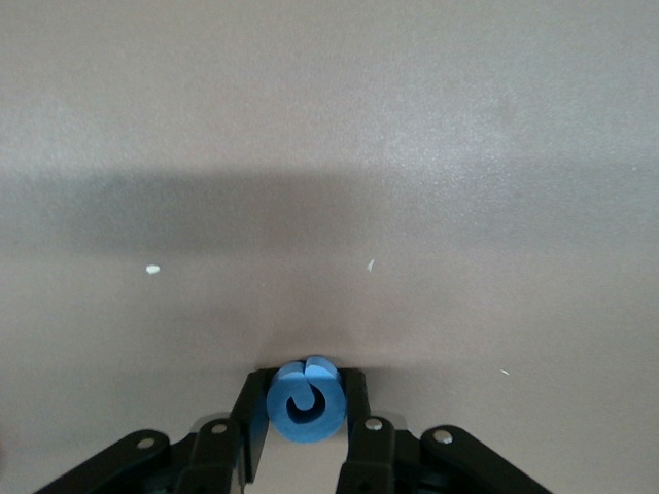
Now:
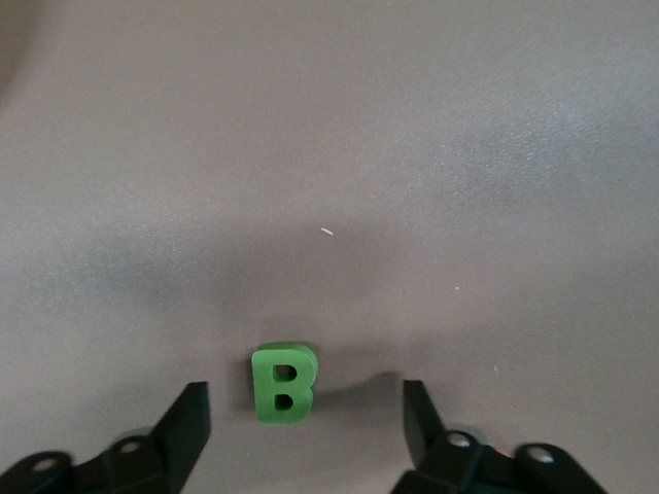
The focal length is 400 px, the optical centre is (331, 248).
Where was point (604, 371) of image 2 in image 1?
[74, 372]
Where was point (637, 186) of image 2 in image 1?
[121, 196]
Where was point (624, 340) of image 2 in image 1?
[95, 347]
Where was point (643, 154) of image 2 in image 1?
[128, 164]
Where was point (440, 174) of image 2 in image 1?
out of view
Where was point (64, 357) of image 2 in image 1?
out of view
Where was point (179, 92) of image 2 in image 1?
out of view
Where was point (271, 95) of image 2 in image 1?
out of view
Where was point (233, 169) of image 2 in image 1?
out of view
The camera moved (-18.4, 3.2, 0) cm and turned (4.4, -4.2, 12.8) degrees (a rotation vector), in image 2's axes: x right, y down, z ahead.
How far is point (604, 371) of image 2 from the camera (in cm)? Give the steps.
In image 1: (74, 372)
Lens distortion: small
Corrected for the turn = (74, 372) rotated by (-4.4, 4.2, -12.8) degrees = (142, 451)
Disparity in x = 142 − 604 = -462 px
Pixels from centre = 142 − 331 = -189 px
Depth = (focal length × move right − pixels from centre × move ahead) / disparity = (400 × (-18.4) − (-189) × 0) / (-462) = (-7360 − 0) / (-462) = -7360 / (-462) = 15.9 cm
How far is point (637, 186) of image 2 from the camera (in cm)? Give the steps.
In image 1: (121, 196)
Lens distortion: small
Corrected for the turn = (121, 196) rotated by (-4.4, 4.2, -12.8) degrees = (155, 271)
Disparity in x = 155 − 637 = -482 px
Pixels from centre = 155 − 331 = -176 px
Depth = (focal length × move right − pixels from centre × move ahead) / disparity = (400 × (-18.4) − (-176) × 0) / (-482) = (-7360 − 0) / (-482) = -7360 / (-482) = 15.3 cm
